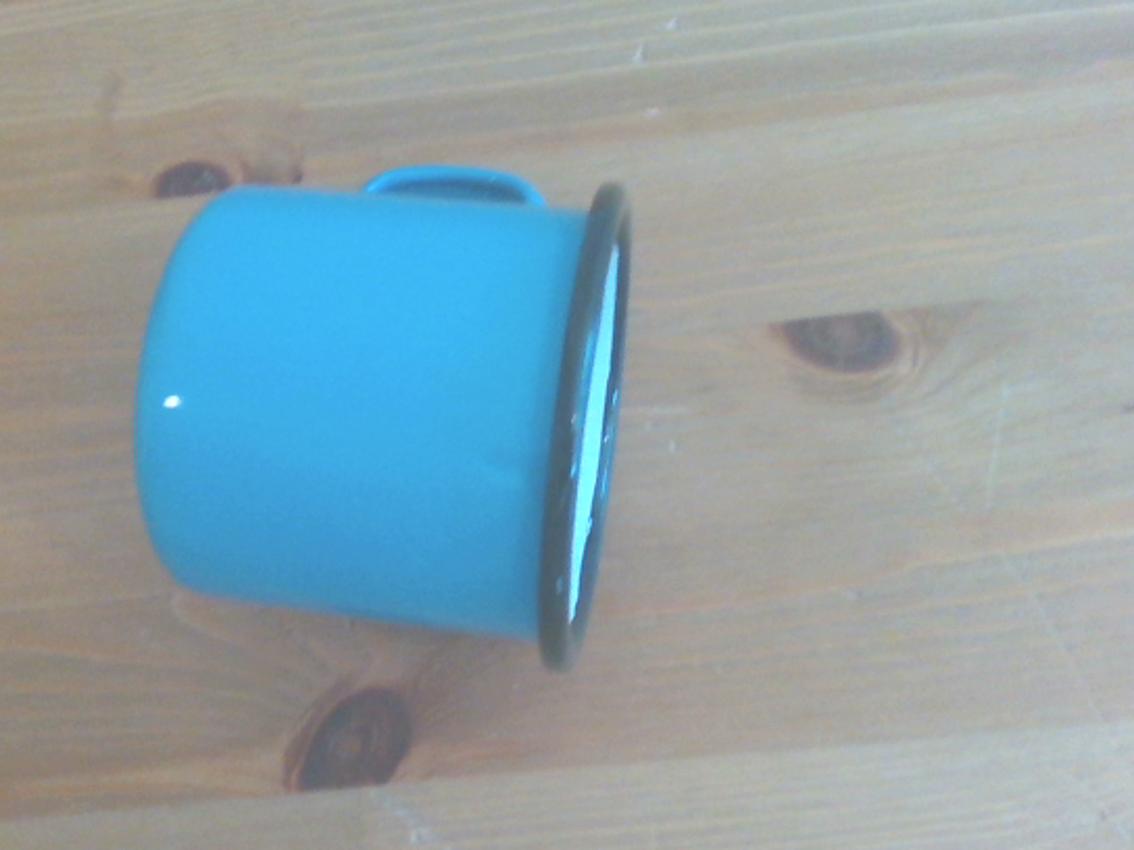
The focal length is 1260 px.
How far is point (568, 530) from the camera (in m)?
0.21
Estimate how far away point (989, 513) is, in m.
0.28
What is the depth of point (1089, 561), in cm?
27.4
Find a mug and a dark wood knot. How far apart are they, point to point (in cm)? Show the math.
Mug: pixel (380, 369), depth ≈ 21.1 cm
Dark wood knot: pixel (363, 740), depth ≈ 28.3 cm
Difference in the image plane ≈ 8.1 cm
Depth difference = 28.3 - 21.1 = 7.2 cm
Straight-line distance = sqrt(difference in the image plane^2 + depth difference^2) = sqrt(8.1^2 + 7.2^2) = 10.8 cm
